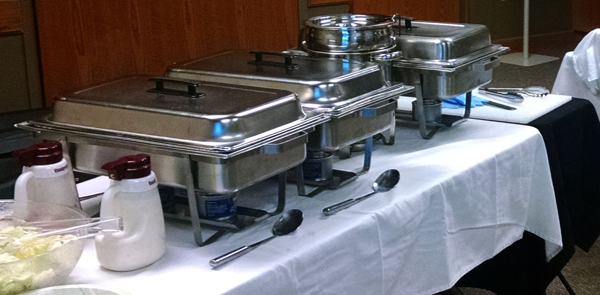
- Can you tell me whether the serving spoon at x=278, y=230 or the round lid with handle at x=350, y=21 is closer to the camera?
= serving spoon
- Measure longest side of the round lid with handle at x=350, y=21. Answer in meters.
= 0.24
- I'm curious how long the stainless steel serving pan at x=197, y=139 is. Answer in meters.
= 0.63
